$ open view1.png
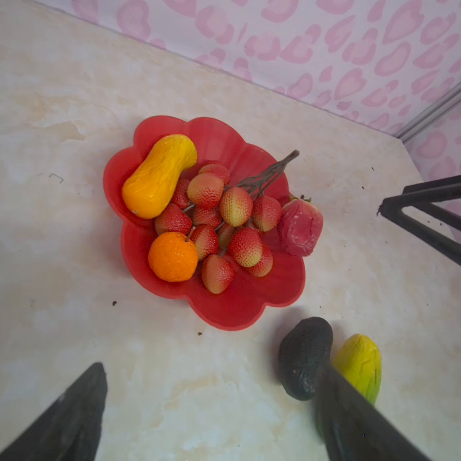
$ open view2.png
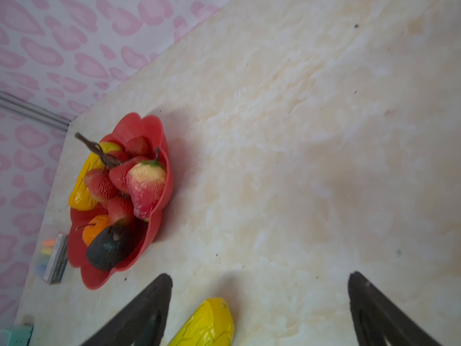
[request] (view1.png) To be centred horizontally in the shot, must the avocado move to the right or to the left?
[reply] left
